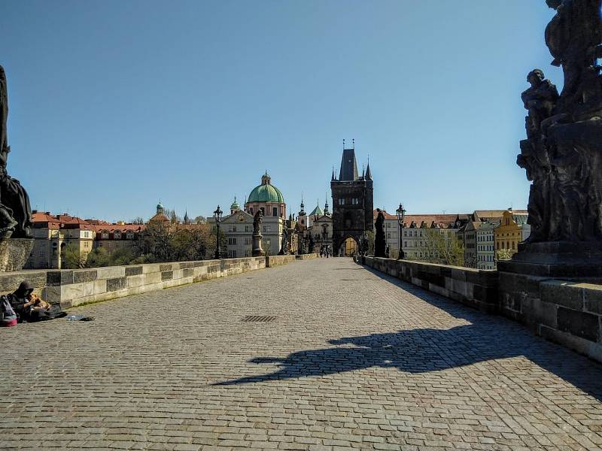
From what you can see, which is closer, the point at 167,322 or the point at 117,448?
the point at 117,448

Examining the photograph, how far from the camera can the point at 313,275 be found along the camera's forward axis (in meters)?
20.9

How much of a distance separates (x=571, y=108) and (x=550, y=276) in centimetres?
263

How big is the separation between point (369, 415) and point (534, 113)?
612cm

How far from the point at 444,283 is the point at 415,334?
521cm

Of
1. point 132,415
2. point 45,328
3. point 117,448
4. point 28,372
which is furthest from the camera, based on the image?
point 45,328

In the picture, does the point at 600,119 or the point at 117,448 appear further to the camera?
the point at 600,119

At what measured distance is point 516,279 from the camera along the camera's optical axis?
22.2 ft

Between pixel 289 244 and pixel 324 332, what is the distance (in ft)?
232

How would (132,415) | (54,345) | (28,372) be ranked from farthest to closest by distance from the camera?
(54,345), (28,372), (132,415)

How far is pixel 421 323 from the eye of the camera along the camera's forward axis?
22.8 ft

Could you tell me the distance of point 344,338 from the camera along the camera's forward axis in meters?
5.71

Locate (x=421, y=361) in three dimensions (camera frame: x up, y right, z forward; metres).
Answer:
(-1.44, 1.27, 4.62)

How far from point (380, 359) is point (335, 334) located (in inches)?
53.3

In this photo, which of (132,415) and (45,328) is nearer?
(132,415)

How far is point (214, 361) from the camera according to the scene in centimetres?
457

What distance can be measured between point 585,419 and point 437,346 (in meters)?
2.25

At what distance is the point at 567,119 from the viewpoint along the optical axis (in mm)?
6582

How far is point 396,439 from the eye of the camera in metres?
2.77

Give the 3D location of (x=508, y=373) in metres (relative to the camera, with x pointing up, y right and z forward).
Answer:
(-1.42, 1.98, 4.18)

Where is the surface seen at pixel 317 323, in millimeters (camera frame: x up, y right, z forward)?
(-1551, 255, 6887)

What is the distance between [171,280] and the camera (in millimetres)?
13906

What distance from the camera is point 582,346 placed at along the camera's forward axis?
475 cm
